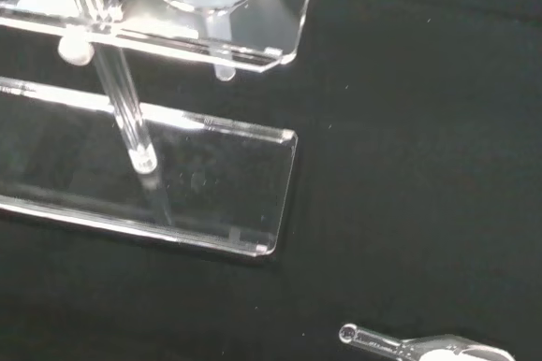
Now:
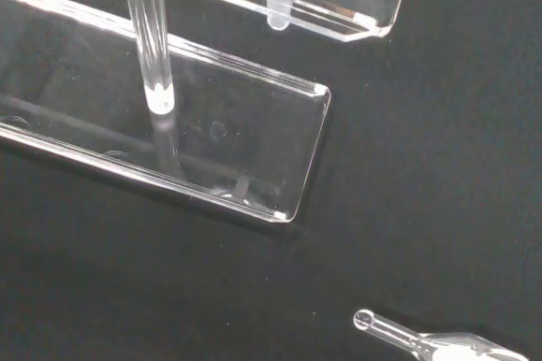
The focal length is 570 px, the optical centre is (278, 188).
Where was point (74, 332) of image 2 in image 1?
out of view
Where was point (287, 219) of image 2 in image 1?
[269, 250]
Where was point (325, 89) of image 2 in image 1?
[292, 134]
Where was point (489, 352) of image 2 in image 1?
[467, 348]
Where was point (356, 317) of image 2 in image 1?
[341, 332]
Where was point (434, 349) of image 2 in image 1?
[420, 354]
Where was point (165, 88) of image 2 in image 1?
[145, 148]
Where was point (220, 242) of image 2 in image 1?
[209, 279]
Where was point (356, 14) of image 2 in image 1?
[267, 48]
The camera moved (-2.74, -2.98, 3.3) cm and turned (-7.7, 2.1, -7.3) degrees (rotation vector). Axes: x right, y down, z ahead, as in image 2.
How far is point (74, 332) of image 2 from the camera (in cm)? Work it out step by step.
Match in image 1: out of view, so can't triangulate
Estimated depth: about 31.0 cm
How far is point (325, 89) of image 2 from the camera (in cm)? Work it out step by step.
Match in image 1: (292, 134)
Lens distortion: small
Corrected for the turn = (292, 134) rotated by (7.7, -2.1, 7.3) degrees = (283, 56)
Disparity in x = 283 - 325 = -42 px
Pixels from centre = 283 - 278 = 5 px
Depth = (focal length * move right - pixels from centre * move ahead) / disparity = (570 * (-2.74) - 5 * 3.3) / (-42) = (-1561.8 - 16.5) / (-42) = -1578.3 / (-42) = 37.6 cm
